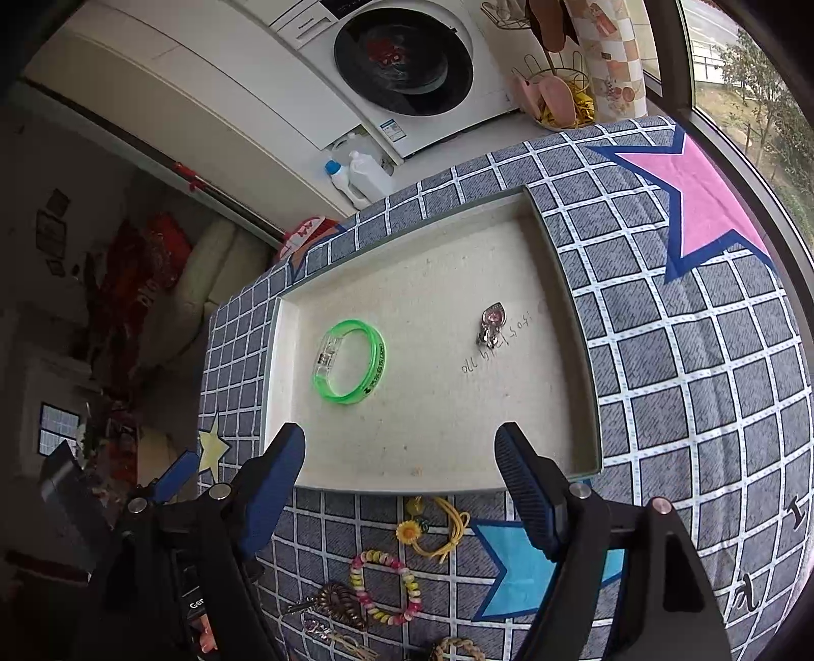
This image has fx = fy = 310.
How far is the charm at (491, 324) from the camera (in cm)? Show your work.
True span ≈ 3.4 cm
Endpoints: (483, 346), (499, 303)
Apparent span = √((499 − 483)² + (346 − 303)²) = 46 px
Depth = focal length × true span ÷ apparent span = 310 × 3.4 ÷ 46 = 22.9 cm
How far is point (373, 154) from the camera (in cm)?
119.3
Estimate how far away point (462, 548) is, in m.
0.18
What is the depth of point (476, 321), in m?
0.23
